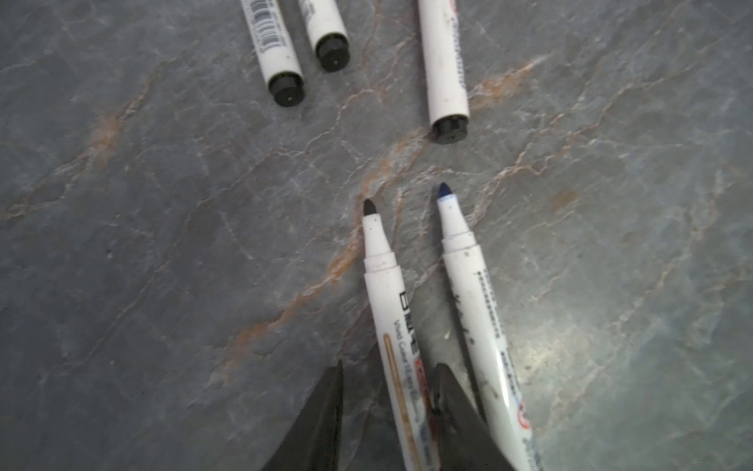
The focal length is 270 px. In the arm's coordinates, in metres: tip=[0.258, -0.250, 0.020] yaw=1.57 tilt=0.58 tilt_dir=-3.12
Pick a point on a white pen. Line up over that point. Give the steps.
White pen: pixel (503, 403)
Where the gripper would land: (379, 375)
Gap right in the picture ≈ 0.042 m
Gap up in the picture ≈ -0.004 m
Picture right, in the arm's axes = (cos(yaw), sin(yaw)) = (cos(1.57), sin(1.57)) = (0.001, 1.000)
Picture up, in the arm's axes = (-sin(yaw), cos(yaw)) = (-1.000, 0.001)
Move = gap right × picture right + gap up × picture up = 0.042 × (0.001, 1.000) + (-0.004) × (-1.000, 0.001) = (0.004, 0.042) m
New position = tip + move = (0.258, -0.250) + (0.004, 0.042) = (0.262, -0.208) m
Distance to move = √(0.004² + 0.042²) = 0.042 m
Lined up before the move (within 0.02 m)? 0.042 ≥ 0.02, so no
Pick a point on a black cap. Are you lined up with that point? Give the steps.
Black cap: pixel (286, 84)
Where the gripper would land: (379, 375)
Gap right in the picture ≈ -0.034 m
Gap up in the picture ≈ 0.102 m
Picture right, in the arm's axes = (cos(yaw), sin(yaw)) = (cos(1.57), sin(1.57)) = (0.001, 1.000)
Picture up, in the arm's axes = (-sin(yaw), cos(yaw)) = (-1.000, 0.001)
Move = gap right × picture right + gap up × picture up = -0.034 × (0.001, 1.000) + 0.102 × (-1.000, 0.001) = (-0.102, -0.034) m
New position = tip + move = (0.258, -0.250) + (-0.102, -0.034) = (0.156, -0.284) m
Distance to move = √((-0.102)² + (-0.034)²) = 0.108 m
Lined up (within 0.02 m)? 0.108 ≥ 0.02, so no
